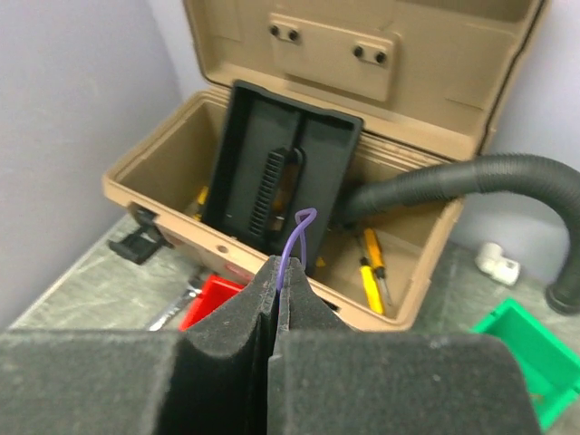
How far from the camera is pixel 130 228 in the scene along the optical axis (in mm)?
719

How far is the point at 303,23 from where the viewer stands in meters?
0.492

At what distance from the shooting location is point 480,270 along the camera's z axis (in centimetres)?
59.4

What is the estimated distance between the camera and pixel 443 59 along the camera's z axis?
17.46 inches

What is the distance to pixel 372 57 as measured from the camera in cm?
46.7

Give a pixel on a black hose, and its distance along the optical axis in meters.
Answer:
(496, 177), 0.427 meters

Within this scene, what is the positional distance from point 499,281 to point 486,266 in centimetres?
2.9

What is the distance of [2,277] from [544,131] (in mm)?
782

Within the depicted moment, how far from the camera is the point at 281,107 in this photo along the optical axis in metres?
0.575

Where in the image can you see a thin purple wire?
[297,230]

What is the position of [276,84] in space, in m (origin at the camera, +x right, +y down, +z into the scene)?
(-0.020, -0.204, 0.604)

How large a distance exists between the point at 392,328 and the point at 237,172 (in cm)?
35.0

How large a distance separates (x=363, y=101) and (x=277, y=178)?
0.526 feet

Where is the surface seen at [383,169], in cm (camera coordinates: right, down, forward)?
(12.9, -6.7, 53.8)

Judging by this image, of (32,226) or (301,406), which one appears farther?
(32,226)

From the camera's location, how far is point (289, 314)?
0.088 meters

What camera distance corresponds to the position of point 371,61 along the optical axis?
47.4 centimetres

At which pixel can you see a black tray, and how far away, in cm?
(284, 163), 54.2 cm

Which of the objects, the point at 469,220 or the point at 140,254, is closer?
the point at 140,254

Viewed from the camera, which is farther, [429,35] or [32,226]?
[32,226]
